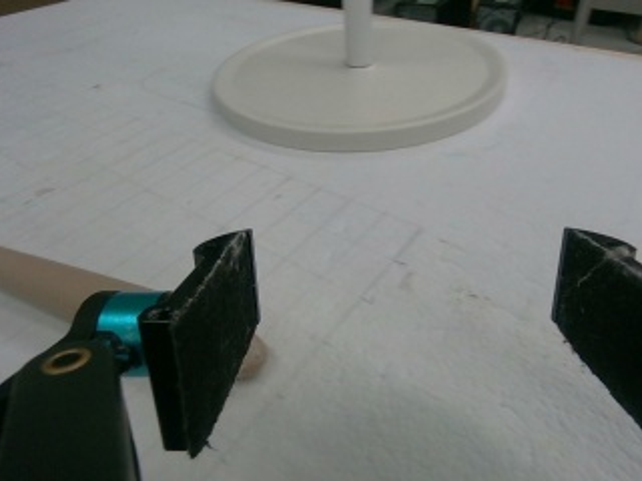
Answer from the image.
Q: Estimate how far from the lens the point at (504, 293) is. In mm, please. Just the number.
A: 160
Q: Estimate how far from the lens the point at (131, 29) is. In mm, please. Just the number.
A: 469
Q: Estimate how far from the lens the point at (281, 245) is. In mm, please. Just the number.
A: 193
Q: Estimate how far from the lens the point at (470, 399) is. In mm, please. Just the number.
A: 131
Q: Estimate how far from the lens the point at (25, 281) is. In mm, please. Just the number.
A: 175
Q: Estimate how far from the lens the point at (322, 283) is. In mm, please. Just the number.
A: 174
